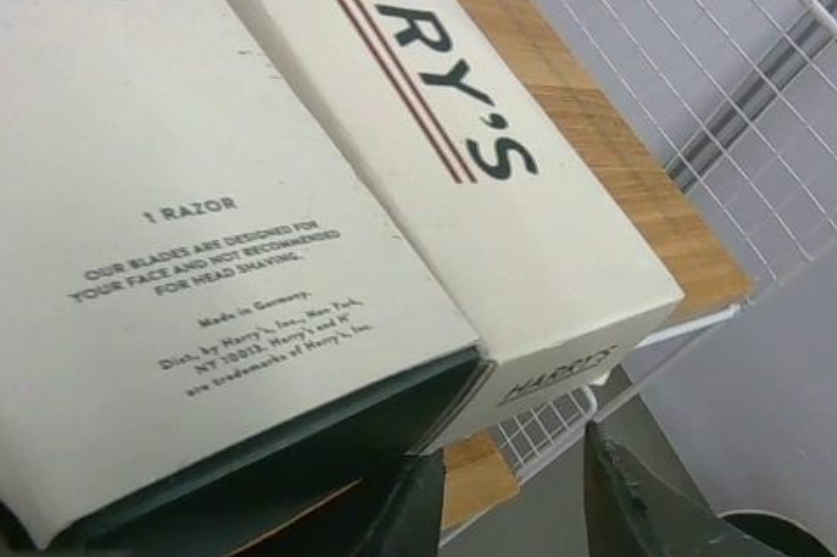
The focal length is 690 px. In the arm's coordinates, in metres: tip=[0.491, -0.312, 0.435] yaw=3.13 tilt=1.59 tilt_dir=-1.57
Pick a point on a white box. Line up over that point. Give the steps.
White box: pixel (561, 289)
Spot straight below the gripper: (510, 441)
Error right in the picture ≈ -0.014 m, ignoring height (the point only appears right of the landing spot because of the viewpoint)
Error up in the picture ≈ 0.001 m
Picture right, in the arm's axes = (cos(yaw), sin(yaw)) = (cos(3.13), sin(3.13)) = (-1.000, 0.012)
Picture up, in the arm's axes = (-sin(yaw), cos(yaw)) = (-0.012, -1.000)
Move = error right × picture right + error up × picture up = -0.014 × (-1.000, 0.012) + 0.001 × (-0.012, -1.000) = (0.014, -0.001) m
Target = tip + move = (0.491, -0.312) + (0.014, -0.001) = (0.505, -0.313) m
Distance to move = √(0.014² + (-0.001)²) = 0.014 m
Lined up before moving (within 0.02 m)? 0.014 < 0.02, so yes
